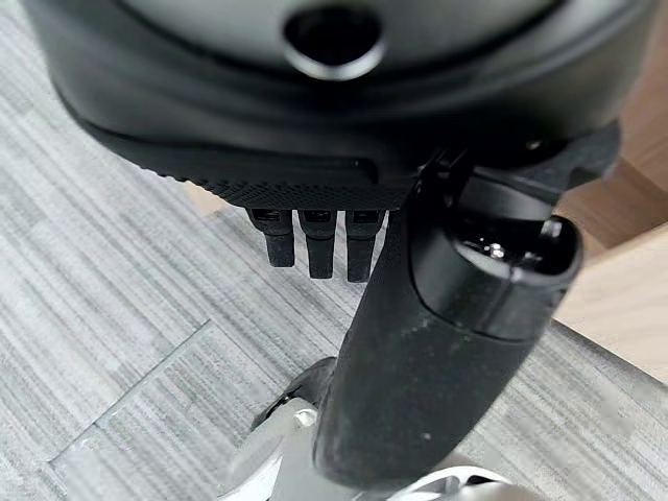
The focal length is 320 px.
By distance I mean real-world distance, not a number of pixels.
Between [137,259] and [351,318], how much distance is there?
15.75 inches

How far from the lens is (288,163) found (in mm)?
62

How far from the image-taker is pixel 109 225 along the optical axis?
585 millimetres

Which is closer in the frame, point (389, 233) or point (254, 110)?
point (254, 110)

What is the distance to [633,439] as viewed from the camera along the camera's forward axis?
57.4cm

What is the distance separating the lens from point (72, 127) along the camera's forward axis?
63.1cm

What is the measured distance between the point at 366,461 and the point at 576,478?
2.205 feet

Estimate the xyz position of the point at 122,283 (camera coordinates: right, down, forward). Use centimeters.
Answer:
(-39.5, 3.6, 56.0)

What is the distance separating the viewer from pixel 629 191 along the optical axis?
625 millimetres

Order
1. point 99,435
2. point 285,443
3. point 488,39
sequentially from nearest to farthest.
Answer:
point 488,39 < point 285,443 < point 99,435

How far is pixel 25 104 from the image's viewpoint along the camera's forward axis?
2.081 feet

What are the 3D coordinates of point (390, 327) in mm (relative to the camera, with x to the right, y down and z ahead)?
(10, 15, 75)

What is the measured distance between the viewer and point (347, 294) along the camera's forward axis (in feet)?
1.95

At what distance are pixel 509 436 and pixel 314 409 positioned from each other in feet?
1.44

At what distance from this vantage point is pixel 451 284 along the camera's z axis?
6.2 centimetres

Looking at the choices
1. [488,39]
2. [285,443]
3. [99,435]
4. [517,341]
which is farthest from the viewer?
[99,435]

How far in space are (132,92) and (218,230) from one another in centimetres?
59.4

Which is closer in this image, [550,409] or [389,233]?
[389,233]

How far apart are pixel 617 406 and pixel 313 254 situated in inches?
28.29

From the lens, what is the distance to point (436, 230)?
0.06 m

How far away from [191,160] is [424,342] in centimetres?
6.1

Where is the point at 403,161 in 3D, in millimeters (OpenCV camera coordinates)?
(11, -19, 61)
